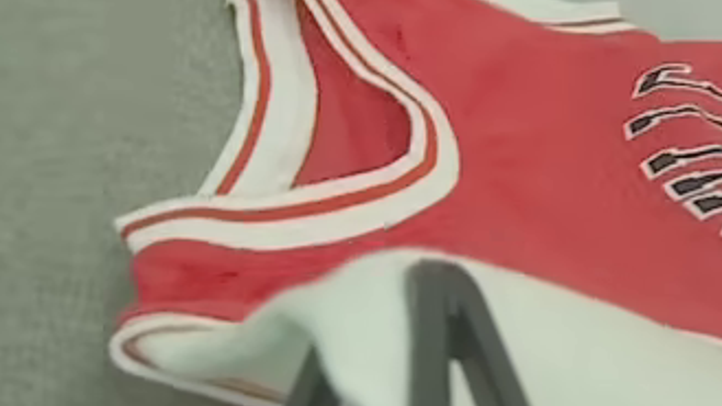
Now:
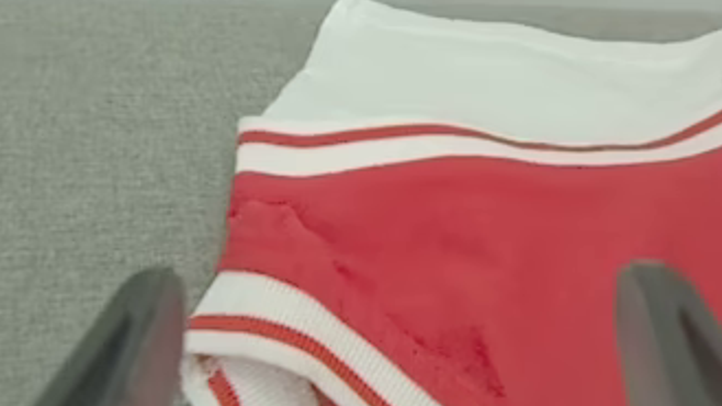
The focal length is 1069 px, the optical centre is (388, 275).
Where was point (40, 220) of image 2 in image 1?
out of view
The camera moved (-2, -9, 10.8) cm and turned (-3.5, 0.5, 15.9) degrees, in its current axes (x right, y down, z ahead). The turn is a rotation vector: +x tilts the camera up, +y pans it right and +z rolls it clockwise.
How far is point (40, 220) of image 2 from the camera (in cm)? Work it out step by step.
Same point in image 1: out of view, so can't triangulate
Estimated depth: about 24.9 cm
